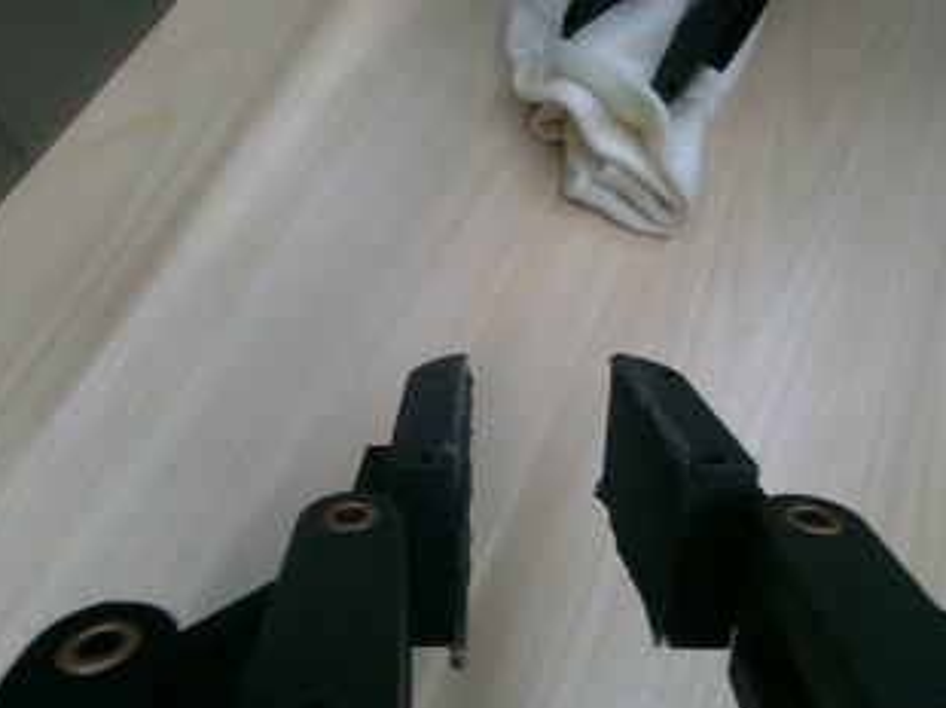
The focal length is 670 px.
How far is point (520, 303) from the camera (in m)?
0.174
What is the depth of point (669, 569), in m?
0.079
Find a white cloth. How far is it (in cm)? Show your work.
Position in the image: (633, 138)
Endpoints: (514, 62), (704, 130)
Span in pixels = sqrt((704 - 514)^2 + (130 - 62)^2) = 202 px
True span ≈ 5.6 cm
Depth = focal length * true span / span in pixels = 670 * 5.6 / 202 = 18.6 cm
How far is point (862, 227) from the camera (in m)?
0.196
